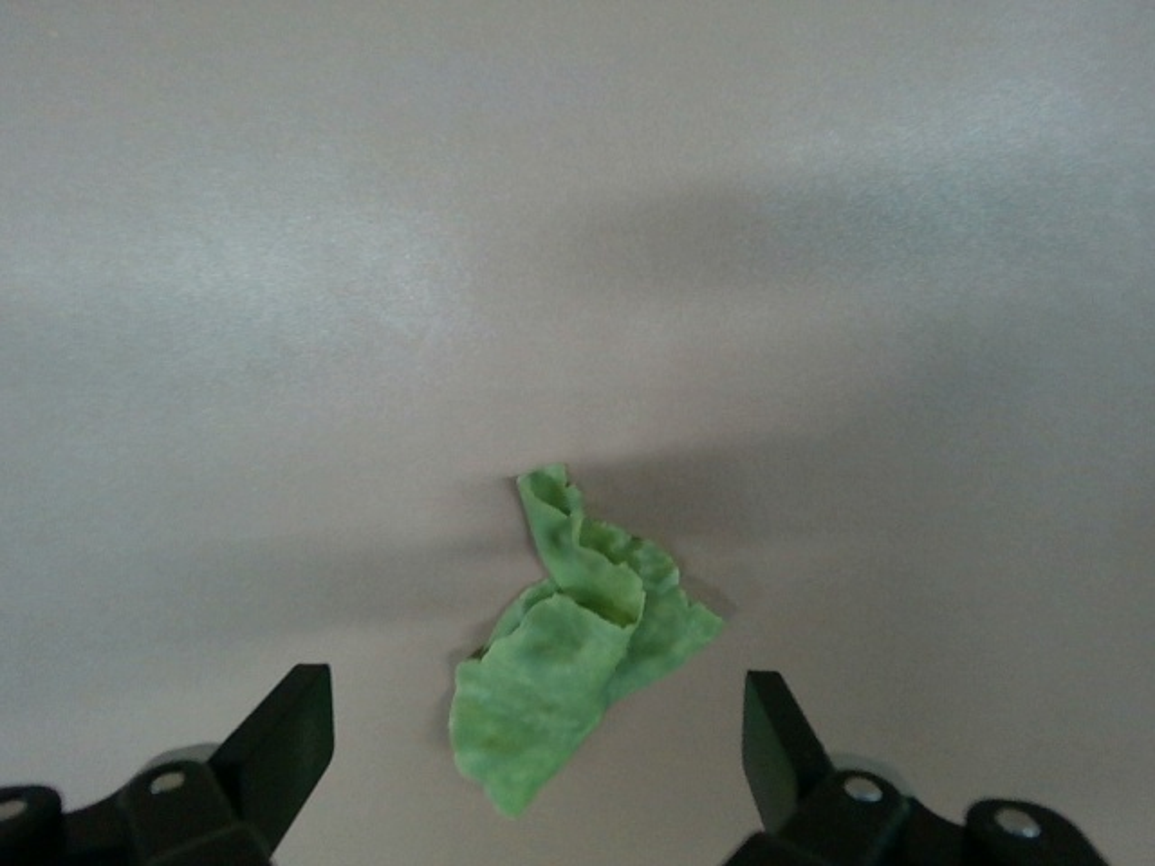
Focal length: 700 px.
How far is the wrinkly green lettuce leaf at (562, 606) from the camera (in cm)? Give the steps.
Real size ≈ 9.7 cm
Edges: (450, 708), (639, 538)
Size in pixels = sqrt((639 - 450)^2 + (708 - 538)^2) = 254 px
Depth = focal length * real size / size in pixels = 700 * 9.7 / 254 = 26.7 cm
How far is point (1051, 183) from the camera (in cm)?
23.0
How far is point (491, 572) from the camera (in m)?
0.259
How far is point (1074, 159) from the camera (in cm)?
22.8
